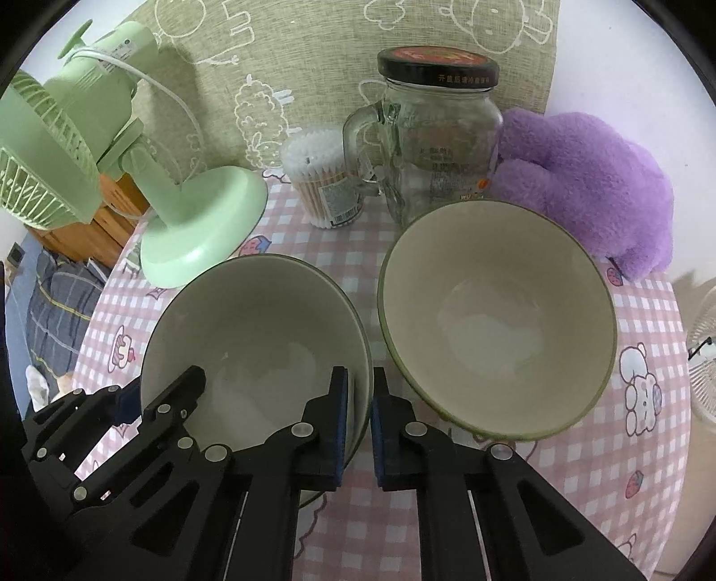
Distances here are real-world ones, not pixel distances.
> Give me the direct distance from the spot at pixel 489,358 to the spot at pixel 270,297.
0.12 m
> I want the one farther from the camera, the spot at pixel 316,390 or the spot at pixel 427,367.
the spot at pixel 316,390
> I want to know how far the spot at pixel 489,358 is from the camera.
0.14 m
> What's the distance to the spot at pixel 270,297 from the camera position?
0.15 m
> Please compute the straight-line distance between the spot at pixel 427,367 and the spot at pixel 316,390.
0.07 m
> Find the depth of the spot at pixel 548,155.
0.16 m
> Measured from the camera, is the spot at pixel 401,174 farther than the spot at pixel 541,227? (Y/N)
Y
